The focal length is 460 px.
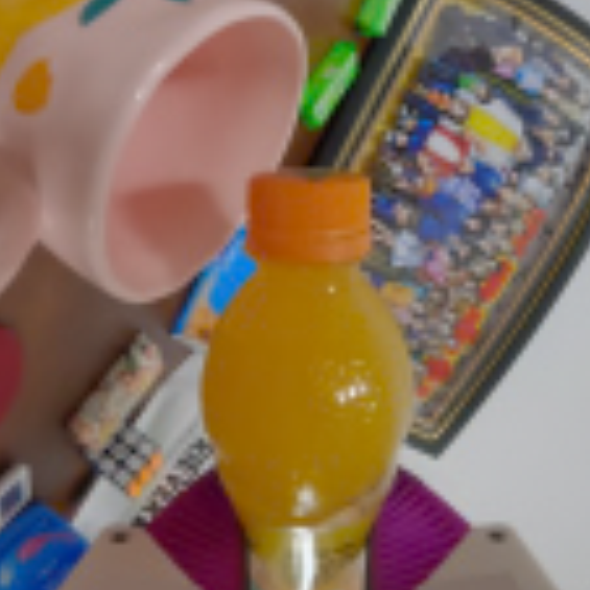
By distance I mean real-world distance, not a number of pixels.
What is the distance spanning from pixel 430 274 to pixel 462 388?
0.578ft

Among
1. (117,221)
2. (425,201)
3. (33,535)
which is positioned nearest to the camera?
(117,221)

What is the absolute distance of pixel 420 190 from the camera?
0.52 metres

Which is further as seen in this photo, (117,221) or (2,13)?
(117,221)

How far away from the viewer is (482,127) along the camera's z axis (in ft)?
1.57

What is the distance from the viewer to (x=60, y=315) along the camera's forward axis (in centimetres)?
25.3

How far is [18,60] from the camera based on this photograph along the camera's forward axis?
84mm

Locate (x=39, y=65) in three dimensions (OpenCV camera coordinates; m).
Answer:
(-0.060, -0.052, 0.083)

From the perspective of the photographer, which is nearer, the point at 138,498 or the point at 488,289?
the point at 138,498

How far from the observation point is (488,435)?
66.7 centimetres

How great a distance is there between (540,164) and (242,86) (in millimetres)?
469

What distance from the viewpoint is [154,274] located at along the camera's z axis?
13.6cm

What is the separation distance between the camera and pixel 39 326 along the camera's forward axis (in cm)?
23.7

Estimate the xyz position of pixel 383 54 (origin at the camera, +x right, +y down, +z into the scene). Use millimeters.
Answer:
(98, -271, 458)

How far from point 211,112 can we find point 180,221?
0.141 feet

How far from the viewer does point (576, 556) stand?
68.7cm

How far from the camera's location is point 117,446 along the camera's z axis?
387 millimetres

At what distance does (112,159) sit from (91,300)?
0.22 meters

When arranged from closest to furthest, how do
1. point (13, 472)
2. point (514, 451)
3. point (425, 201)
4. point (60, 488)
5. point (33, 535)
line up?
1. point (13, 472)
2. point (33, 535)
3. point (60, 488)
4. point (425, 201)
5. point (514, 451)

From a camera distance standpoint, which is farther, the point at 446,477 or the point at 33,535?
the point at 446,477

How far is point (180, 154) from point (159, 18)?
0.08m

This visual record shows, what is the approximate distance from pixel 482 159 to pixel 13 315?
1.635 feet

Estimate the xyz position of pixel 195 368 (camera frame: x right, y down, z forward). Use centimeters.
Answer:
(-11.5, 8.5, 51.5)
